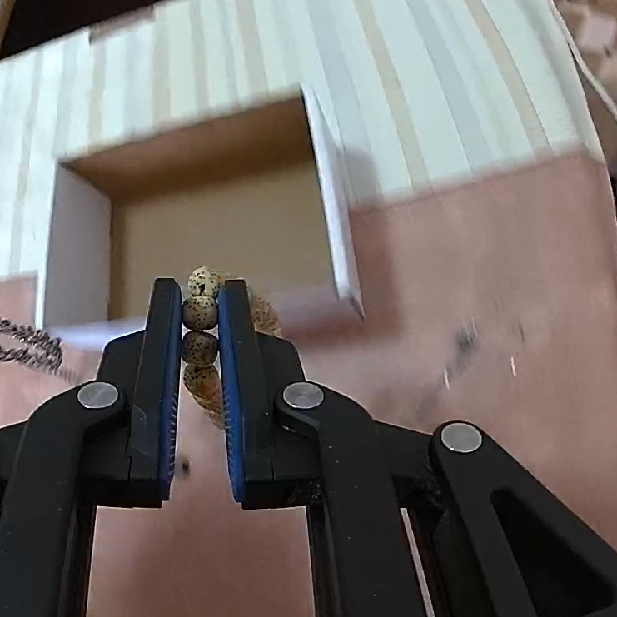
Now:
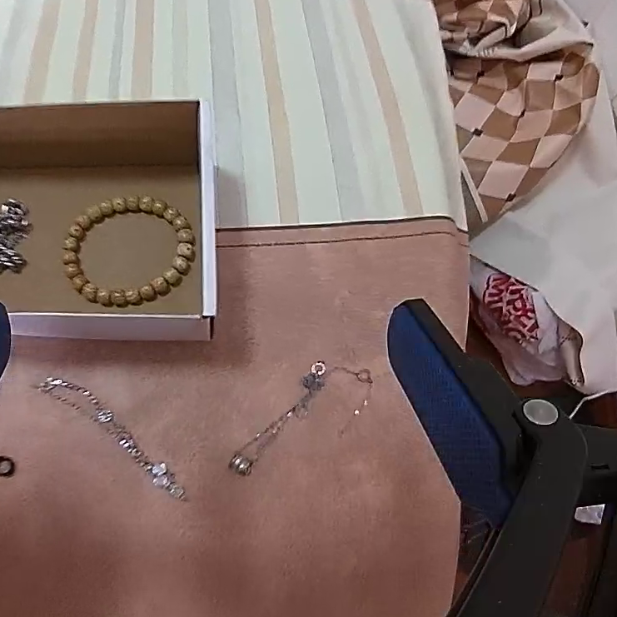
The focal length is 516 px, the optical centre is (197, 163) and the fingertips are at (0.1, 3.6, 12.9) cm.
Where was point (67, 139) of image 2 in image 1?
[196, 154]
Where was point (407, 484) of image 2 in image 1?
[571, 435]
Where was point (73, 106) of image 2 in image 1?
[197, 122]
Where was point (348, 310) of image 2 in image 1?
[491, 263]
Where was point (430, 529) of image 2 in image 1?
[597, 481]
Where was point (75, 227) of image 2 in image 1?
[216, 234]
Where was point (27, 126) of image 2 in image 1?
[159, 150]
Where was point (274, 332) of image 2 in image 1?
[421, 298]
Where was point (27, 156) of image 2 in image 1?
[164, 178]
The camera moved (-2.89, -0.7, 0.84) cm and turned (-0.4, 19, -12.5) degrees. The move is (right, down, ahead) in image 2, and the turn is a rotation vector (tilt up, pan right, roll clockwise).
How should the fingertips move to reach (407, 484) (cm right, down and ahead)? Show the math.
Same point in image 1: (571, 435)
Lens distortion: too large to triangulate
Depth: about 23.9 cm
Right of the camera: about 12.2 cm
Down from the camera: about 18.7 cm
Offset = (right, down, depth) - fingertips = (12.2, 18.7, 23.9) - (0.1, 3.6, 12.9) = (12.1, 15.1, 11.0) cm
If I closed now, would that point be between the fingertips? no
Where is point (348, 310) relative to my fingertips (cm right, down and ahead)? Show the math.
Same point in image 1: (491, 263)
Lens distortion: too large to triangulate
Depth: about 29.3 cm
Right of the camera: about 9.1 cm
Down from the camera: about 8.9 cm
Offset = (right, down, depth) - fingertips = (9.1, 8.9, 29.3) - (0.1, 3.6, 12.9) = (9.0, 5.3, 16.4) cm
If I closed now, would that point be between the fingertips? no
